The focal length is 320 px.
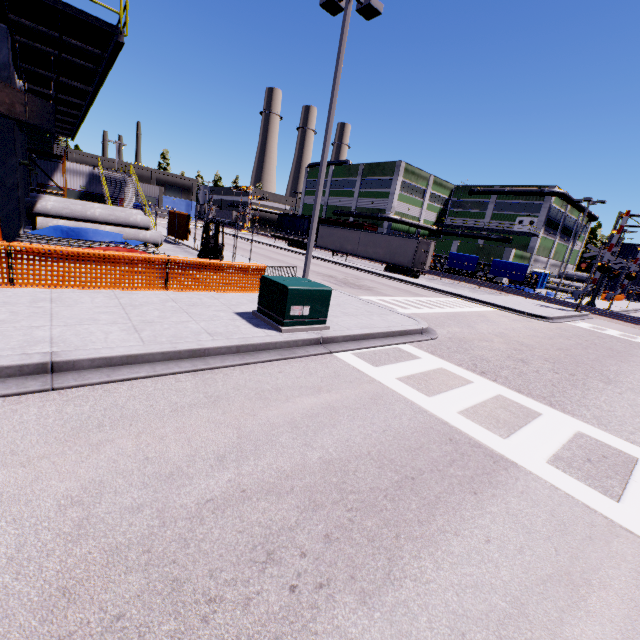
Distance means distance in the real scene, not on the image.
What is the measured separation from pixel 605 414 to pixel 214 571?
814cm

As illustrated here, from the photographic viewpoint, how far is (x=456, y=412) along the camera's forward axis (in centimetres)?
573

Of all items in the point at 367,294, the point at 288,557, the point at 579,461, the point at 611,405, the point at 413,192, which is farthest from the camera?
the point at 413,192

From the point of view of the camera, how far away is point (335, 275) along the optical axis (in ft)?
74.5

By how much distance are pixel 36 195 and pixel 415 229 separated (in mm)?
50552

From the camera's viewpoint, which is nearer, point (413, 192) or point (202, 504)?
point (202, 504)

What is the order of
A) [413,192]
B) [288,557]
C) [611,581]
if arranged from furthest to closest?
[413,192] > [611,581] > [288,557]

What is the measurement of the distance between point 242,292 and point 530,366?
9.20m

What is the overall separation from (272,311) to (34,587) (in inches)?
240

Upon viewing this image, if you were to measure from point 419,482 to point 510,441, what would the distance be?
7.32ft

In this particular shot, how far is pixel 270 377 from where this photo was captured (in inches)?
229

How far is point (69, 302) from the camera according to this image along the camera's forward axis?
23.1ft

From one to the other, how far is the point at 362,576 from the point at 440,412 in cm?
351

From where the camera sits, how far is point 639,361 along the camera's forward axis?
12469 mm

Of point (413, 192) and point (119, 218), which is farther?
point (413, 192)

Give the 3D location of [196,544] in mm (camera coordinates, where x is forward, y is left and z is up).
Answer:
(2662, 1027, -1868)

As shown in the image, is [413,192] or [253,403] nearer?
[253,403]

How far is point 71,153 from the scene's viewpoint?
68.8 meters

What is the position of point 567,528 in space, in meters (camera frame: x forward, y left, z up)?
(3.53, -2.73, -2.30)

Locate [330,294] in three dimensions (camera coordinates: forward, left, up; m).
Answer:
(8.17, -0.27, 0.65)

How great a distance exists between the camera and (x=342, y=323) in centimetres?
929

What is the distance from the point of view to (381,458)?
414 centimetres

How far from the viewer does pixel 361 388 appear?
237 inches
